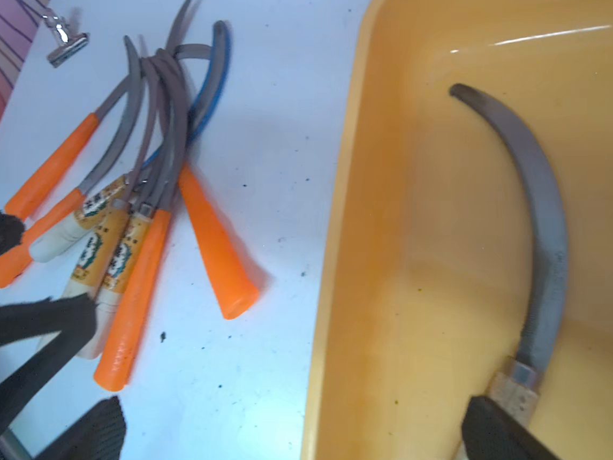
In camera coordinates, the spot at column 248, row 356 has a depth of 26.2 cm.
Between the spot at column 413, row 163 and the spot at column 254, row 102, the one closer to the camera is the spot at column 413, row 163.
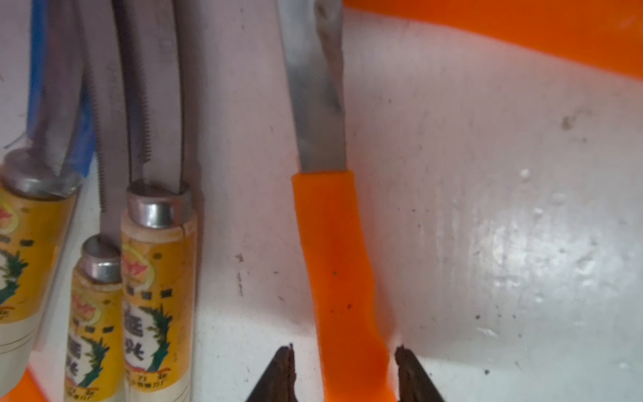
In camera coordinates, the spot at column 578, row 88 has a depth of 6.1 cm.
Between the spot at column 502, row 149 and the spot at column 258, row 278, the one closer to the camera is the spot at column 502, row 149.
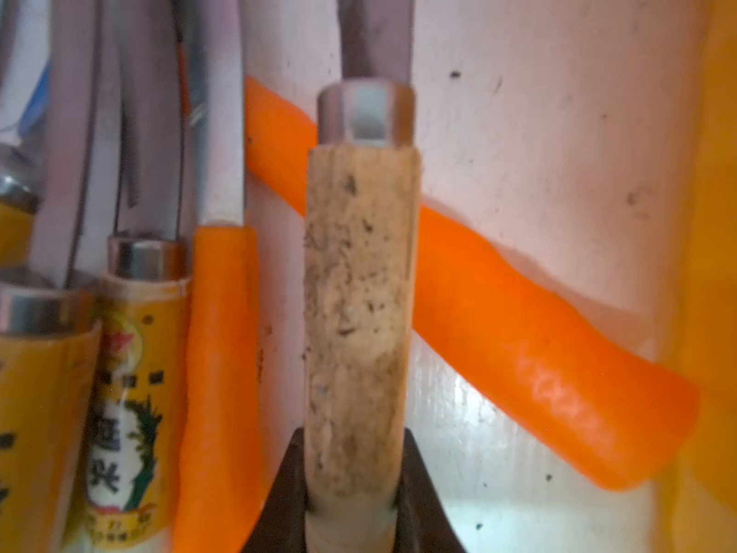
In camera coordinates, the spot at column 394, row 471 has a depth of 6.2 cm.
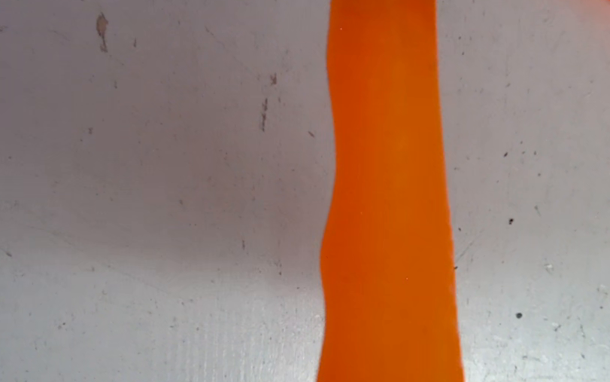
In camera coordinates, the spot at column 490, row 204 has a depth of 17.3 cm.
